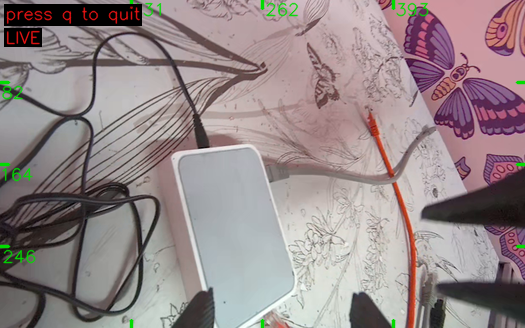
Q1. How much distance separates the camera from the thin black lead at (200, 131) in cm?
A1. around 20.2 centimetres

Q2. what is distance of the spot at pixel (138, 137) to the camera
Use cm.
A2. around 18.8 centimetres

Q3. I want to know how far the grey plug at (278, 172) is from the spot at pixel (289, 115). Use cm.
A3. around 7.6 centimetres

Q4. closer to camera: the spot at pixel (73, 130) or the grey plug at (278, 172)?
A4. the spot at pixel (73, 130)

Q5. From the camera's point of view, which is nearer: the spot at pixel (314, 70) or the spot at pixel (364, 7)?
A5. the spot at pixel (314, 70)

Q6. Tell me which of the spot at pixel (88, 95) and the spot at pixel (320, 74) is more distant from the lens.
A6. the spot at pixel (320, 74)

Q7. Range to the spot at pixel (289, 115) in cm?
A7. around 29.0 centimetres

